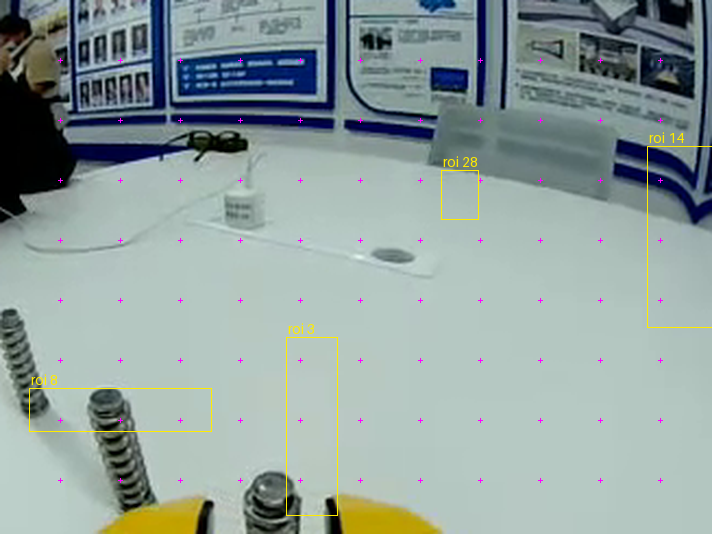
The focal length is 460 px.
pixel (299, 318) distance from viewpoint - 31 centimeters
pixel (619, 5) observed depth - 150 centimeters
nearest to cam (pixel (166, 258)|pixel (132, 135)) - pixel (166, 258)
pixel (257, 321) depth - 30 centimeters
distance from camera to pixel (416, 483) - 18 centimeters
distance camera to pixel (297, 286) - 36 centimeters
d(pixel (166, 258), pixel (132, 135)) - 306 centimeters
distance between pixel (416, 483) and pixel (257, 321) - 16 centimeters
